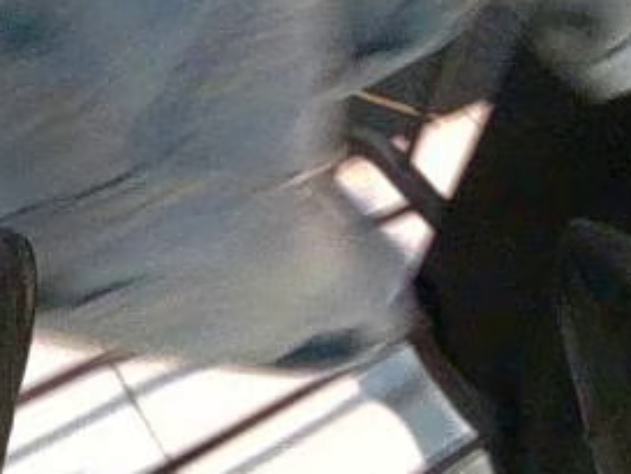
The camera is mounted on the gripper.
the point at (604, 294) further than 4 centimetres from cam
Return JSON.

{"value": true}

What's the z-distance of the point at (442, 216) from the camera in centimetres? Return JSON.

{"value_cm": 76.9}

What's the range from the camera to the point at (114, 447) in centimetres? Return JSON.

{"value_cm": 84.5}

